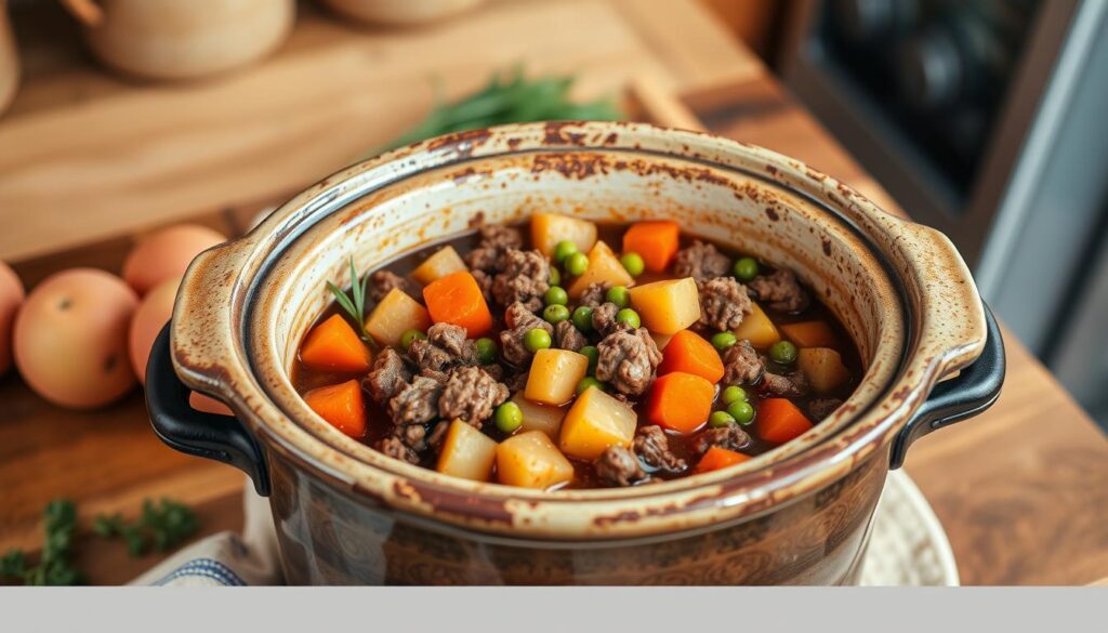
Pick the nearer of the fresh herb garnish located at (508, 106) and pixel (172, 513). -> pixel (172, 513)
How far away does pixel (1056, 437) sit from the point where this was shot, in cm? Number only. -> 82.7
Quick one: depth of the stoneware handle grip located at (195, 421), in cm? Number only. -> 60.7
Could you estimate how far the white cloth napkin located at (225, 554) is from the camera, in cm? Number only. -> 72.7
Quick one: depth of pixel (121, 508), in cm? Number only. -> 79.7
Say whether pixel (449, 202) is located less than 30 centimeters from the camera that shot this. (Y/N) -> N
